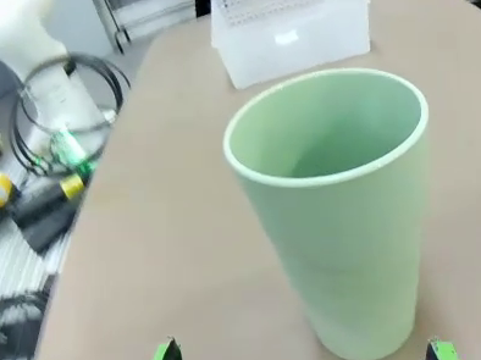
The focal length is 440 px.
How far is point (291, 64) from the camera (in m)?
0.554
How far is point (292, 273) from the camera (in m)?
0.217
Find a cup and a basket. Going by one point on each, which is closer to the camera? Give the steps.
Cup: at (337, 221), depth ≈ 16.8 cm
Basket: at (289, 31), depth ≈ 51.3 cm
Compare the depths: 16.8 < 51.3
Closer: cup
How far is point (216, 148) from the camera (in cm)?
48.1
